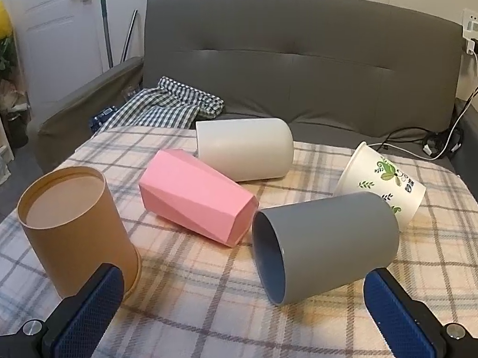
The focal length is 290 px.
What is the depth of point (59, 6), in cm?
107.1
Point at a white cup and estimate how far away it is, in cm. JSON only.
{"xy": [246, 148], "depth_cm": 29.6}
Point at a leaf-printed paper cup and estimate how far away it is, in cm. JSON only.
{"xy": [384, 181], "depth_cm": 24.8}
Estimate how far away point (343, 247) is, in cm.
18.0
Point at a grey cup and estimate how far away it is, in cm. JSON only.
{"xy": [325, 244], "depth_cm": 17.8}
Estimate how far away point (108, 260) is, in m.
0.184
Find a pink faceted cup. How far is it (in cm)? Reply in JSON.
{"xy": [199, 202], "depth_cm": 23.3}
